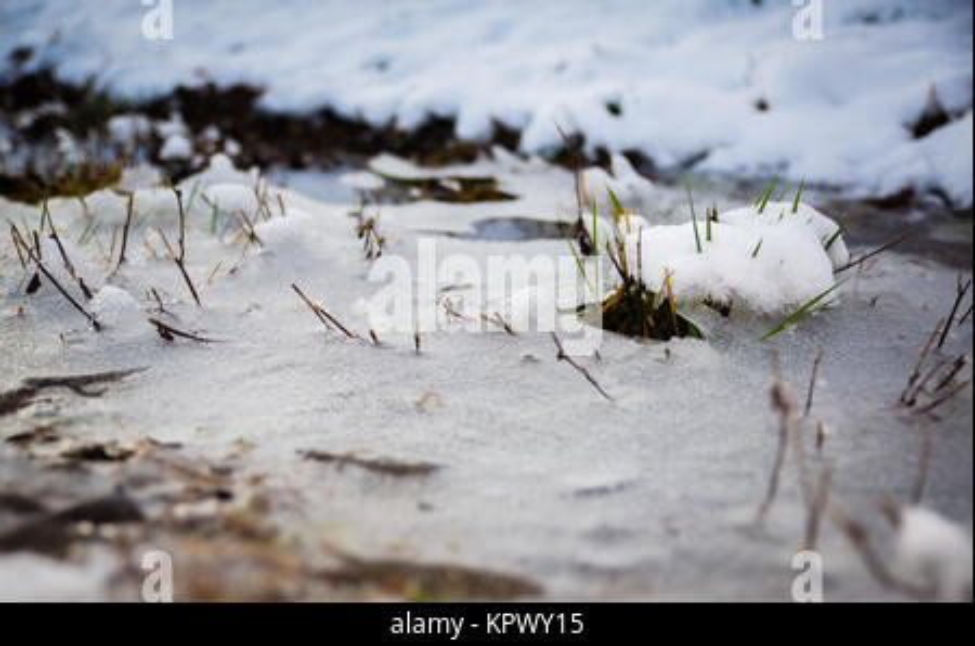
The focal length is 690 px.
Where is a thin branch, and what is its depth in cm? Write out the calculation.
Position in the image: (59, 287)
Endpoints: (14, 230), (98, 330)
Apparent size = √((98 - 14)² + (330 - 230)²) = 131 px
Real size ≈ 12.7 cm
Depth = focal length · real size / apparent size = 690 · 12.7 / 131 = 66.9 cm
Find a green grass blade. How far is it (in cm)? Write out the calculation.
Position in the image: (800, 313)
Endpoints: (761, 339), (843, 280)
Apparent size = √((843 - 761)² + (339 - 280)²) = 101 px
Real size ≈ 9.3 cm
Depth = focal length · real size / apparent size = 690 · 9.3 / 101 = 63.5 cm
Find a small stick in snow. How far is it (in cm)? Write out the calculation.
Position in the image: (783, 438)
Endpoints: (759, 523), (776, 354)
Apparent size = √((776 - 759)² + (523 - 354)²) = 170 px
Real size ≈ 10.4 cm
Depth = focal length · real size / apparent size = 690 · 10.4 / 170 = 42.2 cm
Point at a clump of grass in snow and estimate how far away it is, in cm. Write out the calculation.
Position in the image: (633, 291)
Endpoints: (594, 209), (661, 339)
Apparent size = √((661 - 594)² + (339 - 209)²) = 146 px
Real size ≈ 14.0 cm
Depth = focal length · real size / apparent size = 690 · 14.0 / 146 = 66.2 cm
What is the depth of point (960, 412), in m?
0.52
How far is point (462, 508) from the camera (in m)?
0.47
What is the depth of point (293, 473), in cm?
49.0
